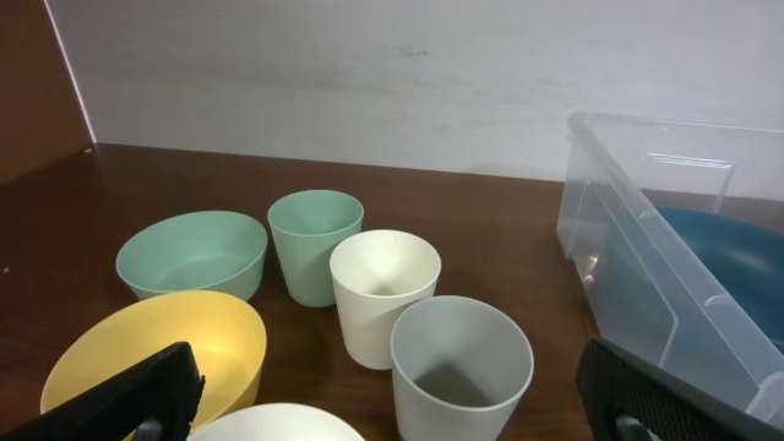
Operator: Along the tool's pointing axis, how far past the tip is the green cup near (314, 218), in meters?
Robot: 0.264
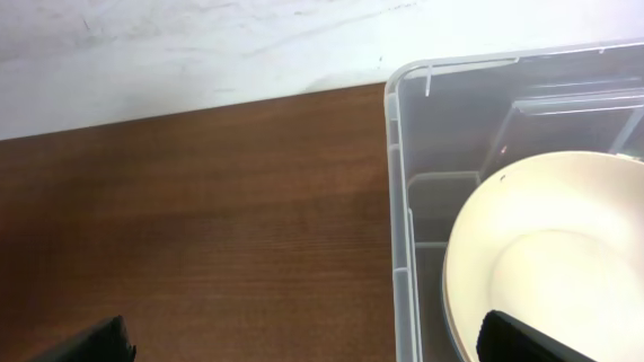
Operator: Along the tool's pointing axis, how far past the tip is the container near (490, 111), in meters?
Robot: 0.214
